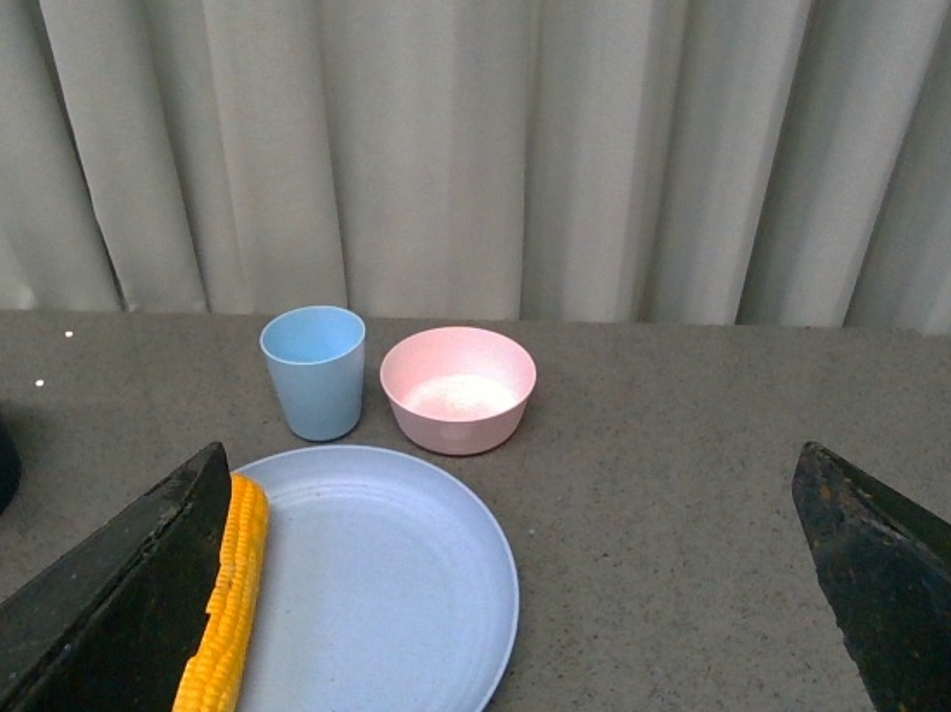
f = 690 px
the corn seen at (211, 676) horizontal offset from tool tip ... 117mm to the left
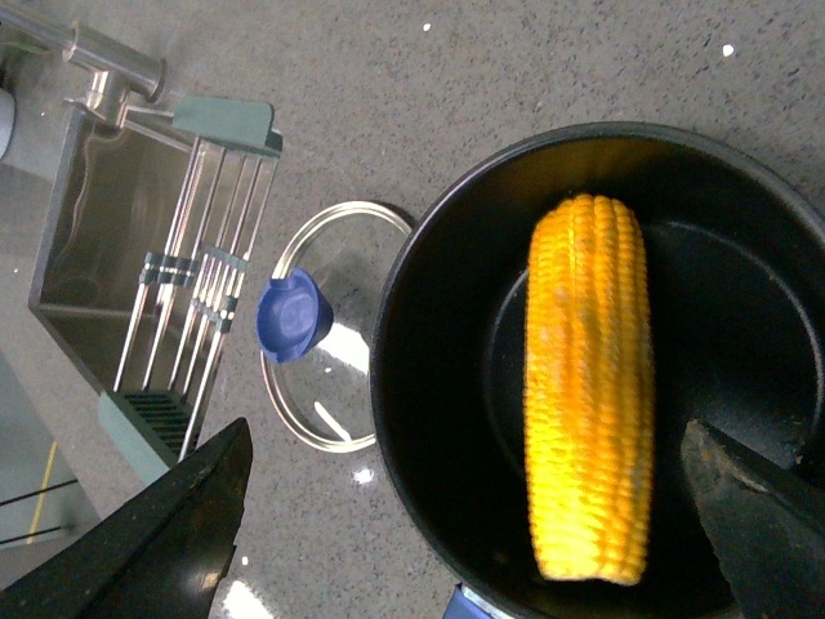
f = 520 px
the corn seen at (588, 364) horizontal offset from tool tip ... 60mm to the right
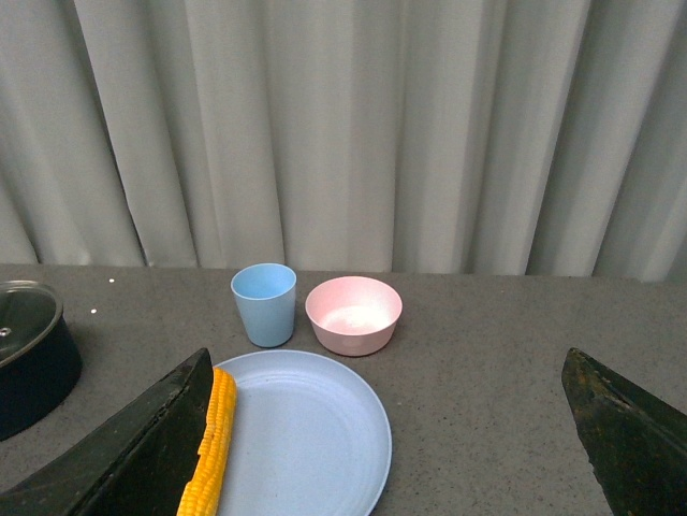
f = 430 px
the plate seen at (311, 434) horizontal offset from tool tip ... 40mm to the left
